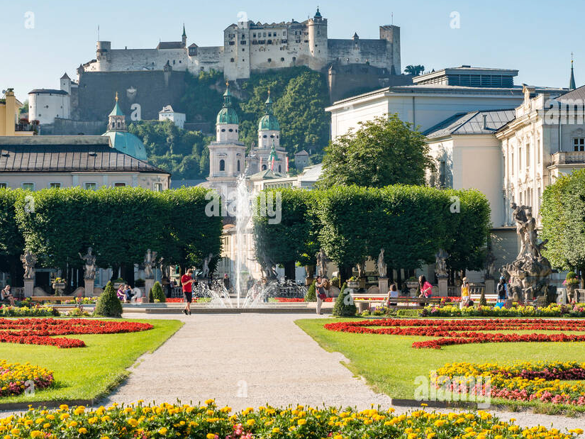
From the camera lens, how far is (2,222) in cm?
6047

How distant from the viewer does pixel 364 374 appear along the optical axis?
56.3 feet

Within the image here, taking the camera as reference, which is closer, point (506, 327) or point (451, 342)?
point (451, 342)

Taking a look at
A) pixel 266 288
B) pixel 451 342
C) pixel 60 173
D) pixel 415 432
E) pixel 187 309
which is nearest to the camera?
pixel 415 432

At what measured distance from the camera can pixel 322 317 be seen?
3622 cm

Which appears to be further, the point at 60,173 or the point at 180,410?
the point at 60,173

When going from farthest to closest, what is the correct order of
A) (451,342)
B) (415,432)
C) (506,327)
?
1. (506,327)
2. (451,342)
3. (415,432)

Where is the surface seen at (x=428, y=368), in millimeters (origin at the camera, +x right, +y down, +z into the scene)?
(2467, 2703, 18455)

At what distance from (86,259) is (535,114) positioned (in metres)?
31.8

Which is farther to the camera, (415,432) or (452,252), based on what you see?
(452,252)

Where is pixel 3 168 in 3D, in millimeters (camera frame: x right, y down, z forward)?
(-22032, -3898, 76226)

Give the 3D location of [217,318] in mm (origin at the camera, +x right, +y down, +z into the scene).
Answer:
(-2663, 3494, 35730)

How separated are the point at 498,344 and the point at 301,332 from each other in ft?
18.7

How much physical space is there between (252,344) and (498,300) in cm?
1769

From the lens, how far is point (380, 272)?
194 ft

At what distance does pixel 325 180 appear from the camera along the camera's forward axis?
249 ft

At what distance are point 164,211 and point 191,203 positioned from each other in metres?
1.92

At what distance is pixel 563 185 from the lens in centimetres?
5554

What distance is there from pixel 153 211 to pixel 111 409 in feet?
166

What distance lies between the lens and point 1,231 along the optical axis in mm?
60707

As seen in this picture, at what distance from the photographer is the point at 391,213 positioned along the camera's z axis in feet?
198

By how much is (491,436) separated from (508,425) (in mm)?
662

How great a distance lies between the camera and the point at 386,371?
58.7ft
